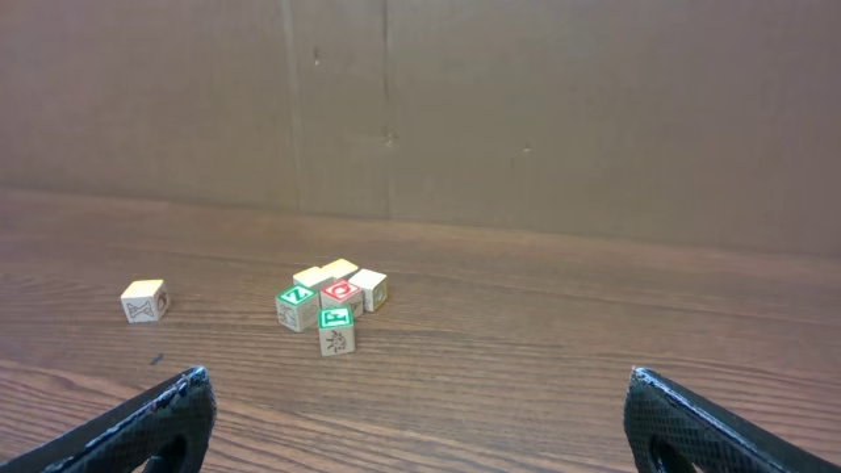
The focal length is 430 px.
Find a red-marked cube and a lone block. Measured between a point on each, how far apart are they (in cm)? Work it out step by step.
Red-marked cube: at (343, 289), depth ≈ 42.2 cm
Lone block: at (146, 301), depth ≈ 41.4 cm
Difference across the image ≈ 19.3 cm
Depth difference = 42.2 - 41.4 = 0.8 cm
Total distance = √(difference across the image² + depth difference²) = √(19.3² + 0.8²) = 19.3 cm
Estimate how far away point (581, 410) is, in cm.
32.4
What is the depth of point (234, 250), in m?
0.56
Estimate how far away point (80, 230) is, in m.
0.62
